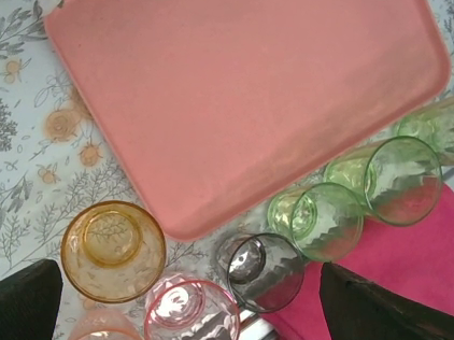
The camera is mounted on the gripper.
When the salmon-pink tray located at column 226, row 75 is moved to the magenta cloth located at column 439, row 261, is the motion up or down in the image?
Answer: Down.
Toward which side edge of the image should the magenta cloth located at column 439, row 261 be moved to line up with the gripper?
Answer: Left.
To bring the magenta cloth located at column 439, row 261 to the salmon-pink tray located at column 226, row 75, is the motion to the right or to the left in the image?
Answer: Left.
